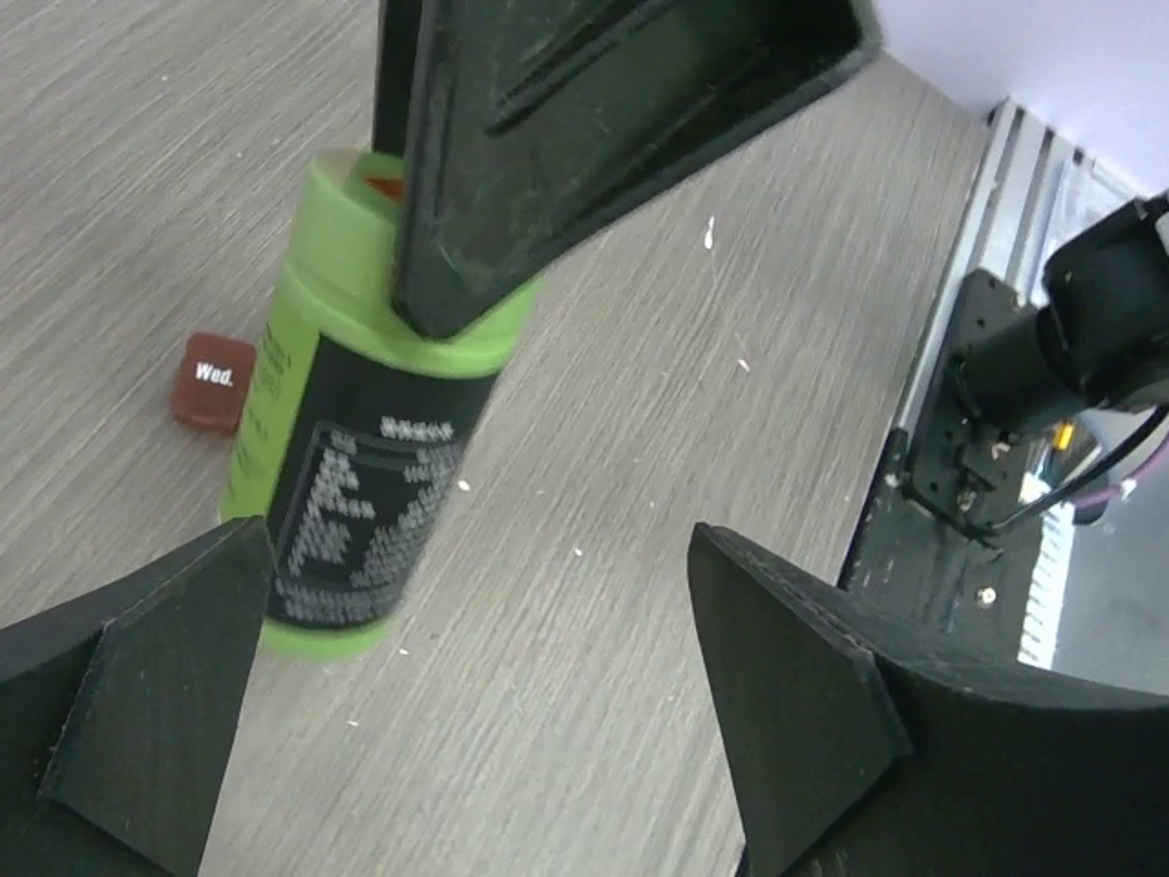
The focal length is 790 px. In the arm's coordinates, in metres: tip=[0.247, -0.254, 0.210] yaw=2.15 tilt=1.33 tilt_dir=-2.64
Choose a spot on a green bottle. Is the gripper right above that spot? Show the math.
Green bottle: pixel (364, 402)
Spot straight below the gripper: (348, 685)
Gap right in the picture ≈ -0.023 m (as if seen from straight overhead; perspective puts the point's pixel right of the landing spot)
Gap up in the picture ≈ 0.023 m
Picture right, in the arm's axes = (cos(yaw), sin(yaw)) = (cos(2.15), sin(2.15)) = (-0.547, 0.837)
Picture up, in the arm's axes = (-sin(yaw), cos(yaw)) = (-0.837, -0.547)
Move = gap right × picture right + gap up × picture up = -0.023 × (-0.547, 0.837) + 0.023 × (-0.837, -0.547) = (-0.007, -0.032) m
Target = tip + move = (0.247, -0.254) + (-0.007, -0.032) = (0.240, -0.286) m
Distance to move = √((-0.007)² + (-0.032)²) = 0.033 m
Lined up (within 0.02 m)? 0.033 ≥ 0.02, so no
